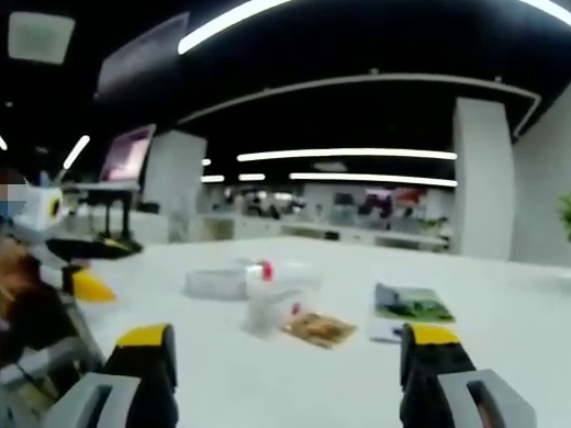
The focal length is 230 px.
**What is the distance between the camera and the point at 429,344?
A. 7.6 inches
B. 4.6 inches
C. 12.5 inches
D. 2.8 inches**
D.

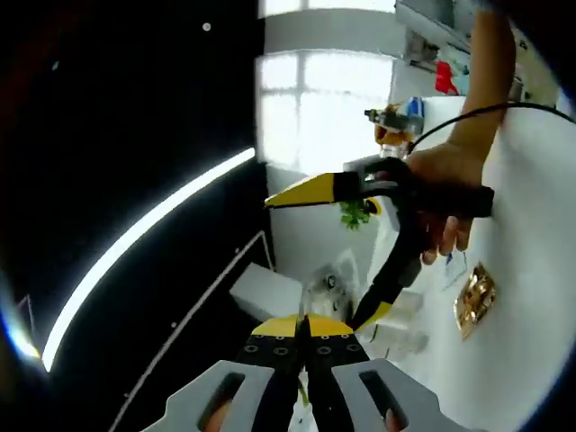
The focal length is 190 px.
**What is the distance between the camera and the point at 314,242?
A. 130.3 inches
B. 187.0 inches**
A.

